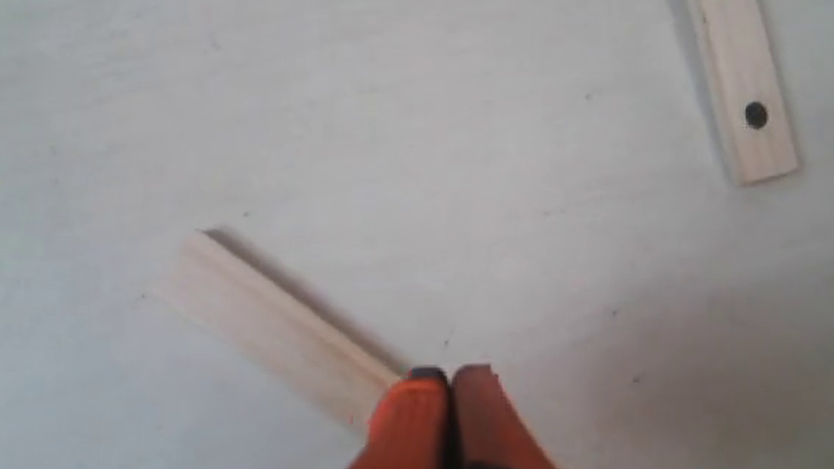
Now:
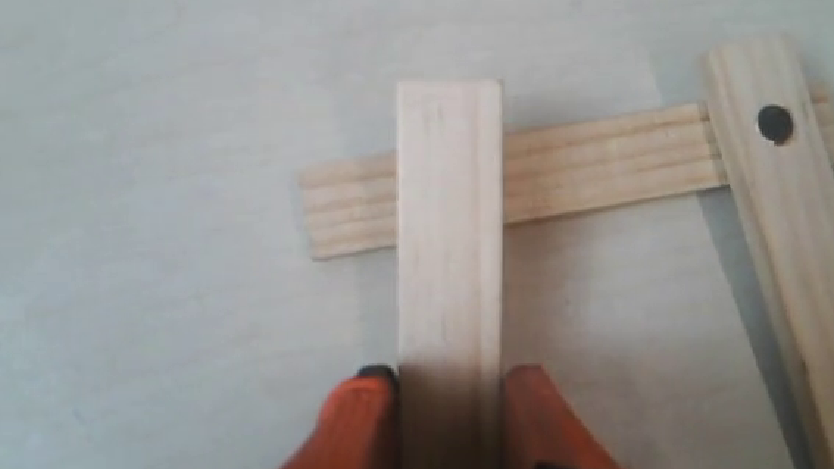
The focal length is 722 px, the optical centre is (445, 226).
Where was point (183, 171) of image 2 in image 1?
out of view
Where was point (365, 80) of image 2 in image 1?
out of view
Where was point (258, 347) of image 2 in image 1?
[341, 6]
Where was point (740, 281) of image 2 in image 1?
out of view
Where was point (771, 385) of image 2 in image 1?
[686, 45]
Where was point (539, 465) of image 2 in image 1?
on the gripper
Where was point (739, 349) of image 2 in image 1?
[665, 22]
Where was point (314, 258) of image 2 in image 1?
out of view
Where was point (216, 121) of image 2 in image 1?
out of view
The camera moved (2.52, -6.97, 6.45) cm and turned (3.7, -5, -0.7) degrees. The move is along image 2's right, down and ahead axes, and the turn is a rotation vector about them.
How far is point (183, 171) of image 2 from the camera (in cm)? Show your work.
Same point in image 1: out of view, so can't triangulate
Depth ≈ 14.2 cm
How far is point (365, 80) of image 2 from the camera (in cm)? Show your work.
Same point in image 1: out of view, so can't triangulate
Depth ≈ 15.0 cm
